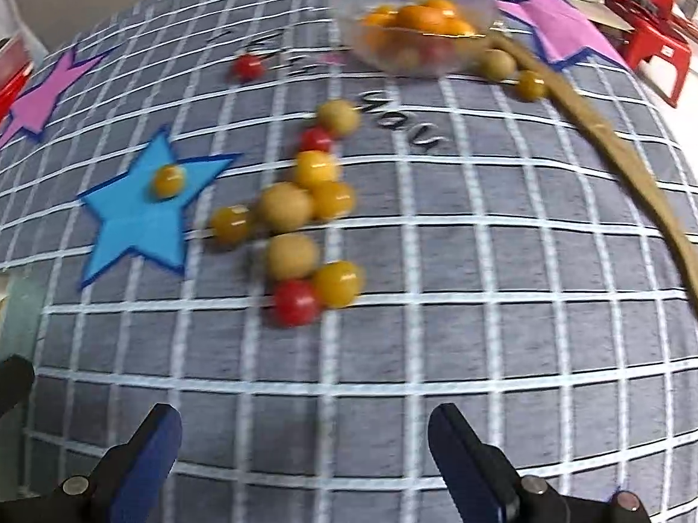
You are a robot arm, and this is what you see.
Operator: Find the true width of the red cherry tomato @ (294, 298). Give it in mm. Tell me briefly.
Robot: Side to side, the width of the red cherry tomato @ (294, 298) is about 20 millimeters.
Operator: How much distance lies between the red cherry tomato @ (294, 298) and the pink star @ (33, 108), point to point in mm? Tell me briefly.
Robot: The 3D distance between the red cherry tomato @ (294, 298) and the pink star @ (33, 108) comes to 454 millimeters.
